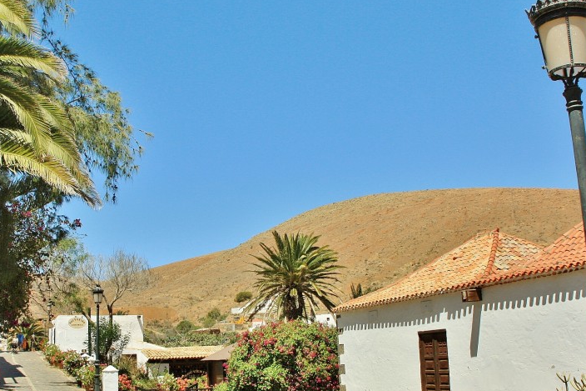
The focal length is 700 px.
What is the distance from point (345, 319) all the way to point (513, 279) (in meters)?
7.06

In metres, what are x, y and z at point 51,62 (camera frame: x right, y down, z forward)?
(-3.74, -2.05, 10.66)

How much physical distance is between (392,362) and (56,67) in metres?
11.5

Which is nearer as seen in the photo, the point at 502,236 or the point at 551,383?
the point at 551,383

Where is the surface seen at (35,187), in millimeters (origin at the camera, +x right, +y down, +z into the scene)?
(-5186, -170, 13772)

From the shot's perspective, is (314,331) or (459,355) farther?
(314,331)

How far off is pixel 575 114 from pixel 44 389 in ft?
81.2

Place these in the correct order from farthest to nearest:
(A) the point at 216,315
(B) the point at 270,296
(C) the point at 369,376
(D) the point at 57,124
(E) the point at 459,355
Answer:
1. (A) the point at 216,315
2. (B) the point at 270,296
3. (C) the point at 369,376
4. (E) the point at 459,355
5. (D) the point at 57,124

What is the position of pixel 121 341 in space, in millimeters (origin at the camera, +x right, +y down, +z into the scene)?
(-9584, 8163, 38340)

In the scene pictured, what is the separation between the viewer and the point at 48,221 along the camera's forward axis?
15.5 meters

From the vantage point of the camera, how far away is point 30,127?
977 cm

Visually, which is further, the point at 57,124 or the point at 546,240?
the point at 546,240

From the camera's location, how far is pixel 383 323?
1844cm

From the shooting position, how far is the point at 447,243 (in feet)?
254

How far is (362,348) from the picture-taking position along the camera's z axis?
1913 centimetres

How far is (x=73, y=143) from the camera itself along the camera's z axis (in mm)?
10775

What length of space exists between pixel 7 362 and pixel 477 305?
96.1 feet

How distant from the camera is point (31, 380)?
28515 mm

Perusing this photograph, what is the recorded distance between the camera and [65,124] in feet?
36.0

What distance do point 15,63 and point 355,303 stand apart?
11727 millimetres

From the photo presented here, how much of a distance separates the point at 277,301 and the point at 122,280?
34.1 metres

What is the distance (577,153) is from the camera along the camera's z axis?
516 cm

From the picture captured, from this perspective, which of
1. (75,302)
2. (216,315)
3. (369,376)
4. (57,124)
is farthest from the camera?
(216,315)
